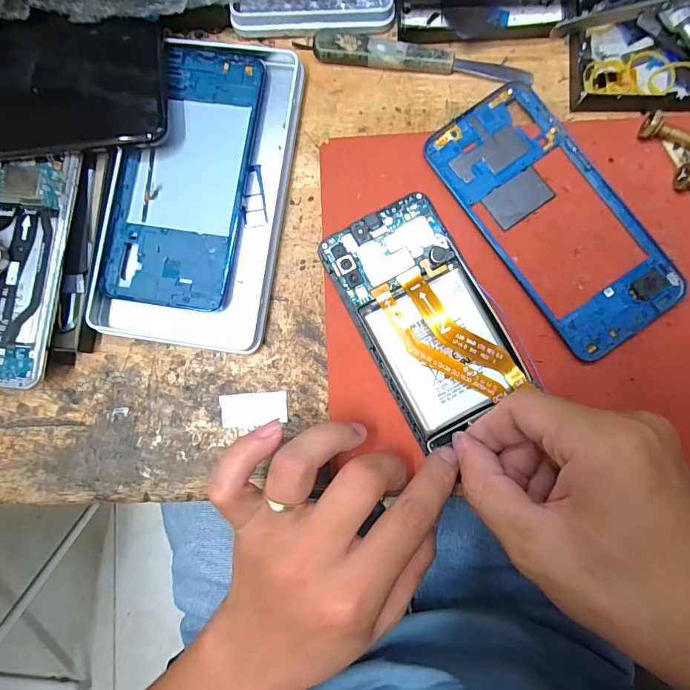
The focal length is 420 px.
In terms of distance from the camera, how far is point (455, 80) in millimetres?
259

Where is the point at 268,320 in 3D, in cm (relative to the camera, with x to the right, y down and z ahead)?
(-4.5, -1.4, 25.3)

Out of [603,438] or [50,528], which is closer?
[603,438]

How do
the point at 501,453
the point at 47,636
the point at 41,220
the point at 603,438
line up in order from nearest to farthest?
the point at 603,438
the point at 501,453
the point at 41,220
the point at 47,636

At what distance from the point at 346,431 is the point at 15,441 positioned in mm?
201

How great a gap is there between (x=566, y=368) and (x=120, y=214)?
273mm

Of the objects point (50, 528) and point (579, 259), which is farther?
point (50, 528)

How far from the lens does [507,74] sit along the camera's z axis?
25.7 centimetres

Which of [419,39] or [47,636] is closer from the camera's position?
[419,39]

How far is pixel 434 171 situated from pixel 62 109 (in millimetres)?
248

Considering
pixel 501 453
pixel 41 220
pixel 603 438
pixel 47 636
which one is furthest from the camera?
pixel 47 636

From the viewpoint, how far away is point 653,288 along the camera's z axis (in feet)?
0.769

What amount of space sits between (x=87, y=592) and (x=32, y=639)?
13.7 centimetres

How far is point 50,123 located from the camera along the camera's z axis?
27.5cm

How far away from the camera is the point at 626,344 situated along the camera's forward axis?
0.237 metres

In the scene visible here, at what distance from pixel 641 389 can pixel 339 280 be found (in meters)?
0.179

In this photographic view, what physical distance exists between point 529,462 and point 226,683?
7.40 inches

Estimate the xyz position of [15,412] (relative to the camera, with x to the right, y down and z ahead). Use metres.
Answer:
(-0.196, 0.040, 0.252)

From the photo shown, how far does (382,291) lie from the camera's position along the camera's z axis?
0.788 ft

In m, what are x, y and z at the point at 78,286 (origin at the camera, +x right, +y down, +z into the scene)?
(-0.159, -0.035, 0.253)

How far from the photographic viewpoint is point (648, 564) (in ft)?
0.488

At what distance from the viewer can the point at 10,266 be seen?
235 mm

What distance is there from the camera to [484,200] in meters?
0.247
